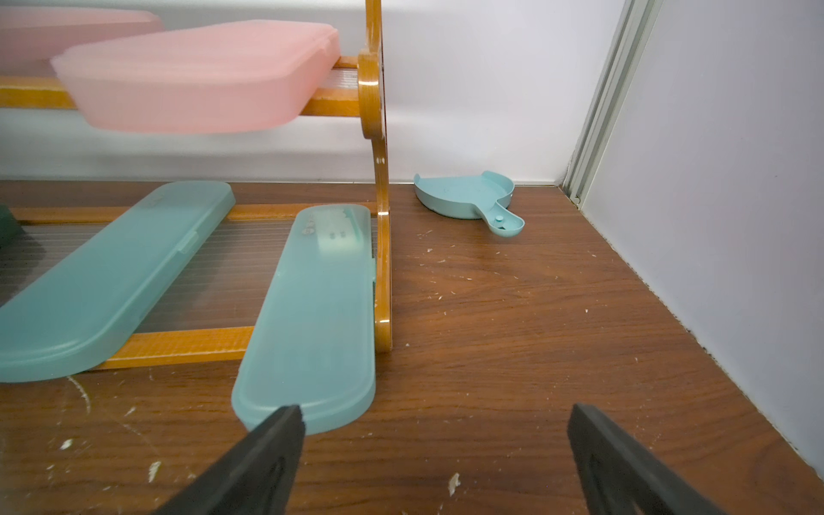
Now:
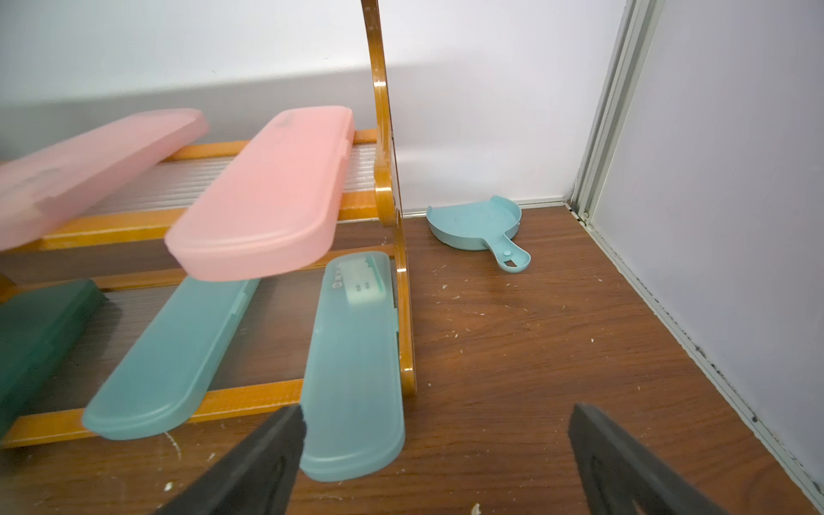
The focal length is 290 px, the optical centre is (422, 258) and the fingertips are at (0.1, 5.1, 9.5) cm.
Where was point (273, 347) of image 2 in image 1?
[224, 293]
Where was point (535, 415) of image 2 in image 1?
[525, 381]
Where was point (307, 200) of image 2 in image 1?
[269, 55]
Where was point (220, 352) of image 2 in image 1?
[157, 292]
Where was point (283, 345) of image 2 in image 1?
[236, 292]
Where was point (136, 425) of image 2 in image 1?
[26, 361]
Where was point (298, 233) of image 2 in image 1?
[251, 74]
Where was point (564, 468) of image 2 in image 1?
[557, 437]
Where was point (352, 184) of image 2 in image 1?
[331, 87]
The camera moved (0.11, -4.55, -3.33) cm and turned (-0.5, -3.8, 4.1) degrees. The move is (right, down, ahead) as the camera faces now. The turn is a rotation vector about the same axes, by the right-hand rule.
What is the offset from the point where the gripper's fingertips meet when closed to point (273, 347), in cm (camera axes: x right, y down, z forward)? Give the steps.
In image 1: (224, 293)
Lens distortion: small, but non-square pixels can throw off triangulation
Depth: about 29.1 cm
Right of the camera: about -15.2 cm
Down from the camera: about 8.4 cm
From the fingertips = (right, down, depth) - fingertips = (-15.2, 8.4, 29.1) - (0.1, 5.1, 9.5) = (-15.3, 3.3, 19.6) cm
Would closing now pinch that exact spot? no
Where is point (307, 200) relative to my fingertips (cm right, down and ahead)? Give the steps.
In image 1: (269, 55)
Lens distortion: small
Corrected for the turn = (269, 55) rotated by (0.5, 3.8, -4.1) degrees = (278, 69)
Disparity in y = 69 - 200 = -131 px
Pixels from centre = 69 - 258 = -189 px
Depth = (focal length * move down - pixels from centre * move ahead) / disparity = (290 * (-4.55) - (-189) * (-3.33)) / (-131) = (-1319.5 - 629.37) / (-131) = -1948.87 / (-131) = 14.9 cm
Right of the camera: about -6.0 cm
Down from the camera: about -2.8 cm
From the fingertips = (right, down, depth) - fingertips = (-6.0, -2.8, 14.9) - (0.1, 5.1, 9.5) = (-6.1, -7.9, 5.4) cm
Would closing now pinch that exact spot? no
